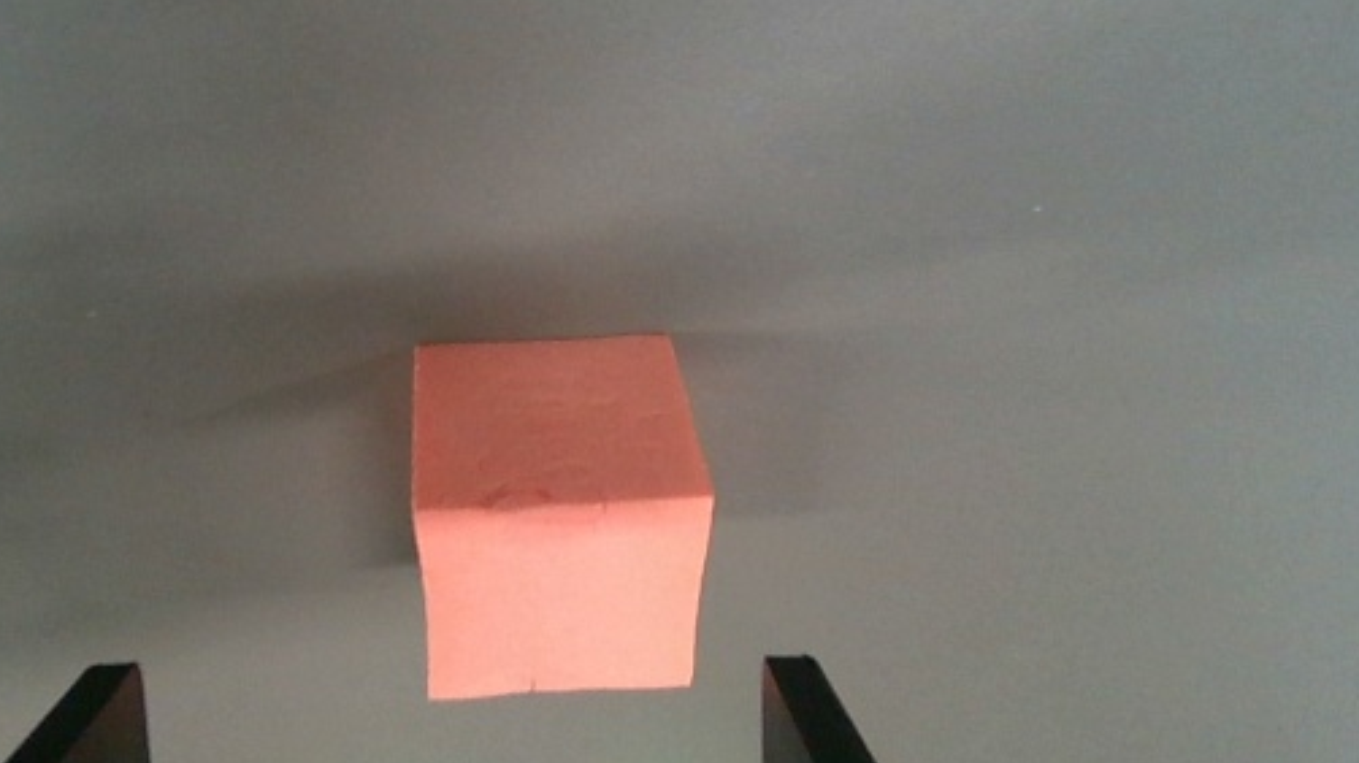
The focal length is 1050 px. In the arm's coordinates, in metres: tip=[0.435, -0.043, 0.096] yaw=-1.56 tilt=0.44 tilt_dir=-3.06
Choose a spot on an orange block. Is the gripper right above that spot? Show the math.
Orange block: pixel (559, 510)
Spot straight below the gripper: (462, 313)
Offset right in the image ≈ 0.019 m
Offset up in the image ≈ -0.011 m
Image right, in the arm's axes = (cos(yaw), sin(yaw)) = (cos(-1.56), sin(-1.56)) = (0.011, -1.000)
Image up, in the arm's axes = (-sin(yaw), cos(yaw)) = (1.000, 0.011)
Move = offset right × image right + offset up × image up = 0.019 × (0.011, -1.000) + (-0.011) × (1.000, 0.011) = (-0.011, -0.019) m
Goal = tip + move = (0.435, -0.043) + (-0.011, -0.019) = (0.424, -0.062) m
Length of the move = √((-0.011)² + (-0.019)²) = 0.022 m
Lined up (within 0.02 m)? 0.022 ≥ 0.02, so no
